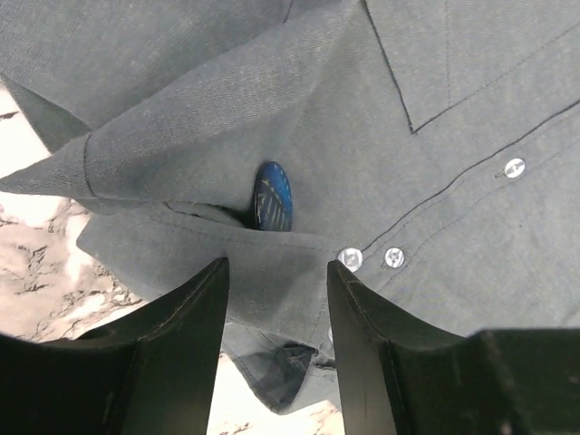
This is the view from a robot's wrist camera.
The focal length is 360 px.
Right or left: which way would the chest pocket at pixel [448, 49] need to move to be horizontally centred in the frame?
left
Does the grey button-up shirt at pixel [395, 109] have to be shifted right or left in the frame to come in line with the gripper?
left
